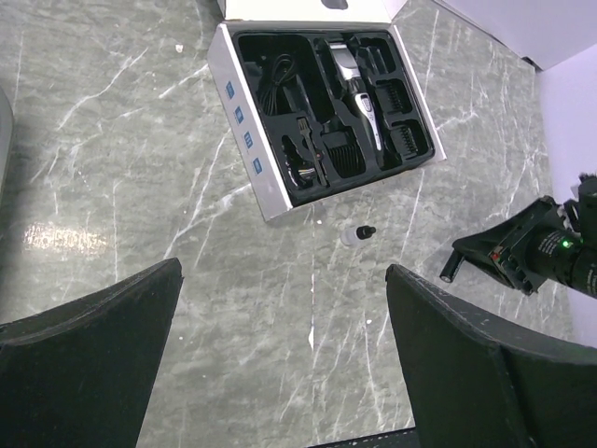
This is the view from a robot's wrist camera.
### Tool tip moves 30 cm along its heading. Still short of the box at pixel (281, 184) afterwards? Write 1 for yes and 0 for no.
0

### How far ahead of your fingertips is the tiny bottle at pixel (355, 235), counting only the way the gripper faces? Roughly is fine. Answer in a sentence.
The tiny bottle at pixel (355, 235) lies ahead of the gripper tips, along the gripper axis, by 21 cm.

### Relative to my gripper, is the box at pixel (281, 184) on the left or the right? Answer in a sentence.
The side of the gripper that the box at pixel (281, 184) is on is the left.

### In the photo, does the tiny bottle at pixel (355, 235) appear to the left of the hand? Write 1 for yes and 0 for no.
0

